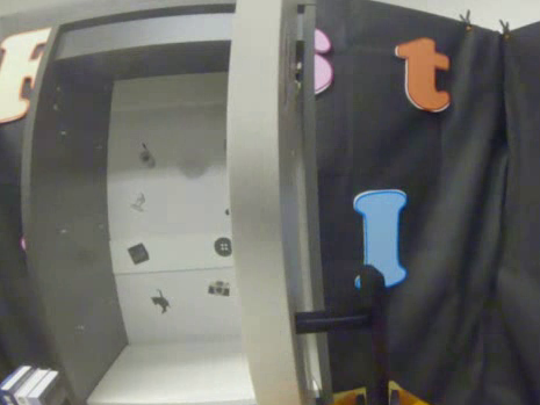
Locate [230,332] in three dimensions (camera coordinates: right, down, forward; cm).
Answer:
(-9.2, 29.5, 73.3)

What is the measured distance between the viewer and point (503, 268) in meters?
1.035

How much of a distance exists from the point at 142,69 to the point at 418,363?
1180 millimetres

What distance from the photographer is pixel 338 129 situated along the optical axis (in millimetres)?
1024

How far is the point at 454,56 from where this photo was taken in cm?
107.2

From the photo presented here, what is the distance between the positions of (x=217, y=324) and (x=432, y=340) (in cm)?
71.4

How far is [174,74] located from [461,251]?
955 millimetres

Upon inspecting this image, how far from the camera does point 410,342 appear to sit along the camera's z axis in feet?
3.369

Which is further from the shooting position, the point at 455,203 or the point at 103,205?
the point at 455,203

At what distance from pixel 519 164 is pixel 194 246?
0.976 meters

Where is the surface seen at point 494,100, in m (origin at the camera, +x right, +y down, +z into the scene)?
(0.694, -0.410, 1.046)

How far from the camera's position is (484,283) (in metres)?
1.058

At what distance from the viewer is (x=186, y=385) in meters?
0.515

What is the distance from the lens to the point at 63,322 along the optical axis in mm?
471

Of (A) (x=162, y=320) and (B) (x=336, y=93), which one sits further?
(B) (x=336, y=93)

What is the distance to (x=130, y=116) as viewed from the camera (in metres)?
0.748

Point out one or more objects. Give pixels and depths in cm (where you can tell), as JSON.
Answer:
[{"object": "black bar handle", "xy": [372, 306]}, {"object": "pale shelf", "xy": [168, 378], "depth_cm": 53.9}, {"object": "grey cabinet", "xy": [76, 277], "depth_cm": 54.5}]

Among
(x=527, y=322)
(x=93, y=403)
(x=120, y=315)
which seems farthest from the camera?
(x=527, y=322)
